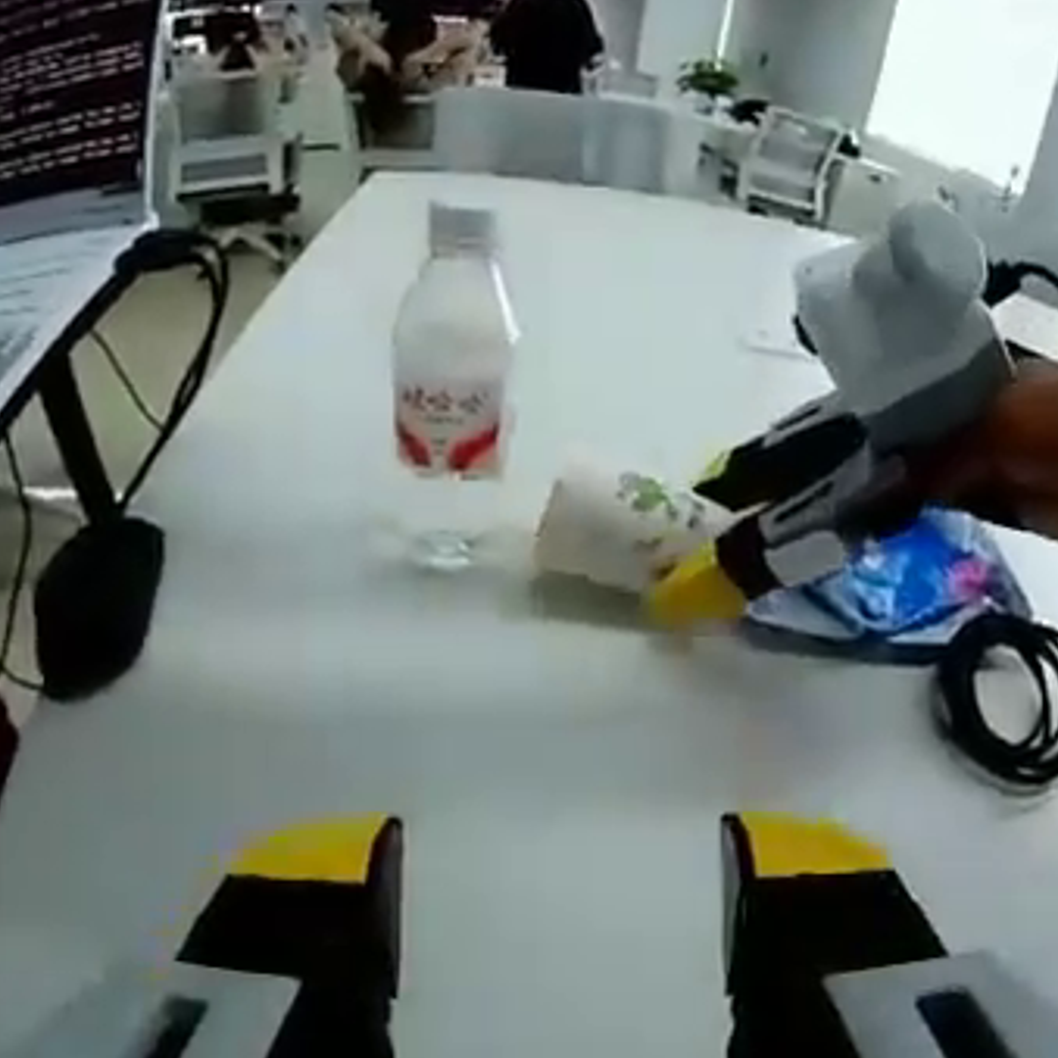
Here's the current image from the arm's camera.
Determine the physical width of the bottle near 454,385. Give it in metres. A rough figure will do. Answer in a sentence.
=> Measured across, the bottle near 454,385 comes to 0.05 metres.
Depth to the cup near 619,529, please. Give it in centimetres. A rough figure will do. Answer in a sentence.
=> The camera sees the cup near 619,529 at a depth of 29 centimetres.
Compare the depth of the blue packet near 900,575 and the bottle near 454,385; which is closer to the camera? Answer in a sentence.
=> Of the two, the blue packet near 900,575 and the bottle near 454,385, the one nearest the camera is the bottle.
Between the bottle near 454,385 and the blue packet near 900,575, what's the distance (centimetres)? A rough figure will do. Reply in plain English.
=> Straight-line distance, the bottle near 454,385 to the blue packet near 900,575: 26 centimetres.
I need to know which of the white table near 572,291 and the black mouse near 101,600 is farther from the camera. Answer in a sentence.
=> Between the white table near 572,291 and the black mouse near 101,600, the greater distance from the camera belongs to the white table.
